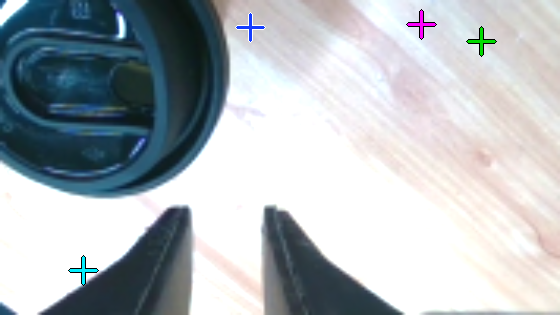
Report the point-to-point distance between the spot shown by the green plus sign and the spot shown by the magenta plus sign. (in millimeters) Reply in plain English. The real-world distance between the spot shown by the green plus sign and the spot shown by the magenta plus sign is approximately 26 mm.
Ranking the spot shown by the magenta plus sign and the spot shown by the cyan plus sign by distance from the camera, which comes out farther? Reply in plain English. For the spot shown by the magenta plus sign versus the spot shown by the cyan plus sign, the deeper object is the spot shown by the cyan plus sign.
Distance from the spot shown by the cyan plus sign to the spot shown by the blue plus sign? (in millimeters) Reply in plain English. The estimated distance from the spot shown by the cyan plus sign to the spot shown by the blue plus sign is 177 mm.
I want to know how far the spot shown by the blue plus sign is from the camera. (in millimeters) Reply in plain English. The estimated depth of the spot shown by the blue plus sign from the camera is 272 mm.
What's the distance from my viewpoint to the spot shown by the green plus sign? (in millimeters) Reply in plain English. The spot shown by the green plus sign lies at roughly 267 mm from the camera.
